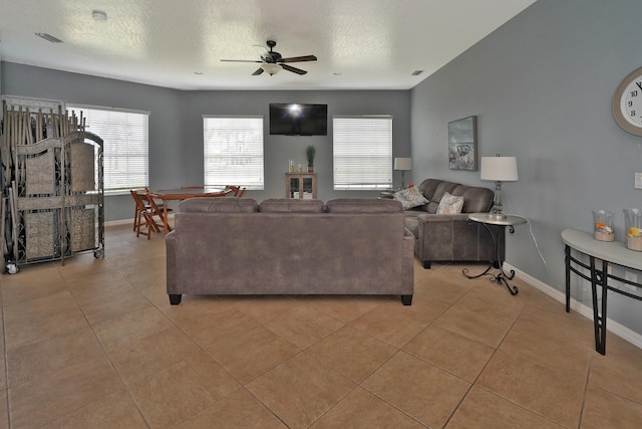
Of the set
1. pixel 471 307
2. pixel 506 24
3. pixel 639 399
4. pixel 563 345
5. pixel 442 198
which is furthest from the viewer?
pixel 442 198

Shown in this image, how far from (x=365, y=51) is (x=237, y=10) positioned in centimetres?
194

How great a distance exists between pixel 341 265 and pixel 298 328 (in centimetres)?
63

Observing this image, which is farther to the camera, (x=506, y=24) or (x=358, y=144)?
(x=358, y=144)

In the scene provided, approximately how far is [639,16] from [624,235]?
1.47m

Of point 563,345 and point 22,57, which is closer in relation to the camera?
point 563,345

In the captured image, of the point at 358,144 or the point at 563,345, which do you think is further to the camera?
the point at 358,144

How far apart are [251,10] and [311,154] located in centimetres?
366

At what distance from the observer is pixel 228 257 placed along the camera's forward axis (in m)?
2.73

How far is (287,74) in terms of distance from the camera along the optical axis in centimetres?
581

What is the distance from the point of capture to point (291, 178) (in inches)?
268

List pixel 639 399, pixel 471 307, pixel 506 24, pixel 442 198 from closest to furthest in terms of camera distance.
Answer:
pixel 639 399 → pixel 471 307 → pixel 506 24 → pixel 442 198

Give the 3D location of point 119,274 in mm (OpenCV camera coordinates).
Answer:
(-2232, 668, 3586)

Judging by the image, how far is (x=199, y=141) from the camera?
712cm

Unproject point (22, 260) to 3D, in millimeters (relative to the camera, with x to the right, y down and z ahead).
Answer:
(-3450, 534, 3736)

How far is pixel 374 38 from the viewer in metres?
4.14

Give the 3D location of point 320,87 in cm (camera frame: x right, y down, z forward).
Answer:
(-1, -266, 680)

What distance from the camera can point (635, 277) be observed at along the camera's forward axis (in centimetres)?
218

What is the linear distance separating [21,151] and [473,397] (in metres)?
4.79

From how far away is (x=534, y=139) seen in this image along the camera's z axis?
126 inches

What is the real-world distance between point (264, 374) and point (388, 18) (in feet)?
12.1

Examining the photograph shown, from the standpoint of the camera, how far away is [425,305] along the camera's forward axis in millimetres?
2775

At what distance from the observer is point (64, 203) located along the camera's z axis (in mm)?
3844
